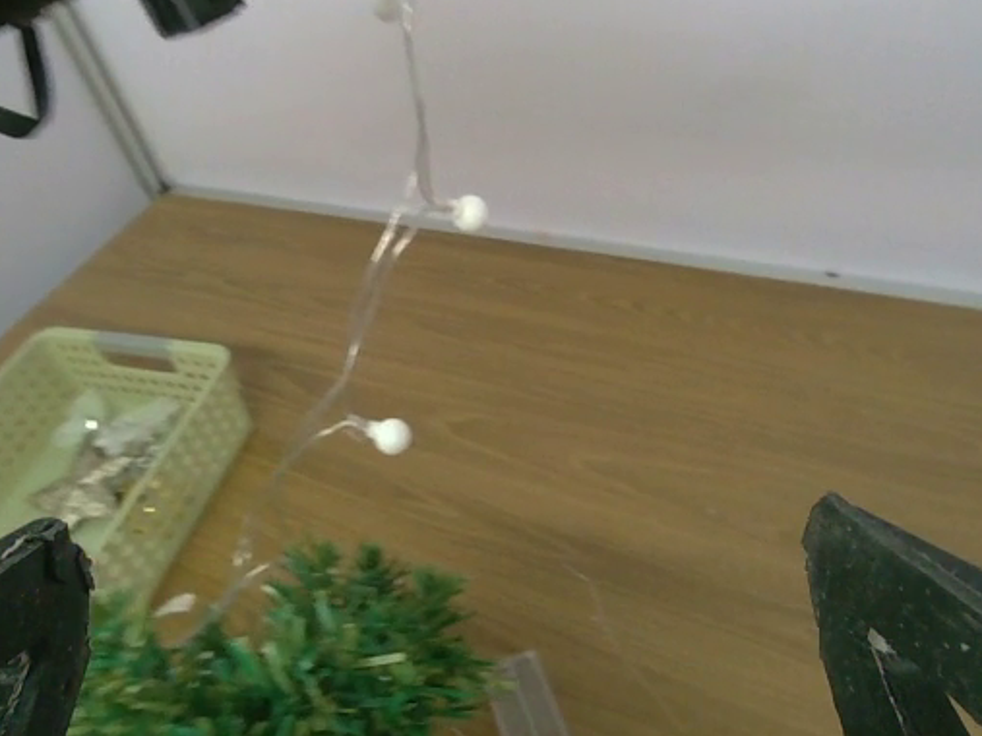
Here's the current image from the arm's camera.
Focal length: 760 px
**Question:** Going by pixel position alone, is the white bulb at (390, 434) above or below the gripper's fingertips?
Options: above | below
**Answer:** above

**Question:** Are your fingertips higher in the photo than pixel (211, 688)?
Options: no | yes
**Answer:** yes

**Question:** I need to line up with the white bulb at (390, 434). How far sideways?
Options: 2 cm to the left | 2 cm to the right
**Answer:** 2 cm to the left

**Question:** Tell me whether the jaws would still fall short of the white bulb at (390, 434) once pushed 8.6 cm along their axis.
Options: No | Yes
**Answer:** Yes

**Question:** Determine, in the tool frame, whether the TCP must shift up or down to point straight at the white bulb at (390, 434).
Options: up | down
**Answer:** down

